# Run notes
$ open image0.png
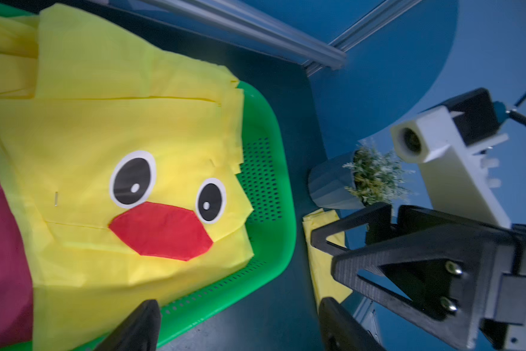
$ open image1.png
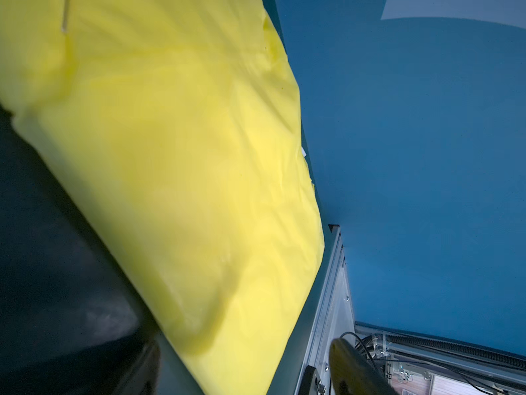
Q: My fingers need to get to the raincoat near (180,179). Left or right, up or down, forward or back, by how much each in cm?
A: 3.0 centimeters left, then 5.3 centimeters up, then 3.2 centimeters forward
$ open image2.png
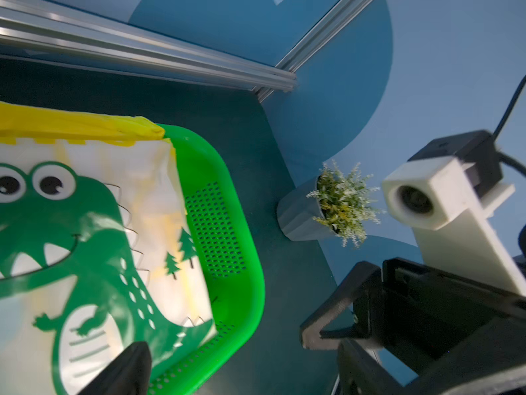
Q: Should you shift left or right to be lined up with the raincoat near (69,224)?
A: Left
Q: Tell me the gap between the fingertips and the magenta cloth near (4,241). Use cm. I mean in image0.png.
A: Roughly 21.4 centimeters
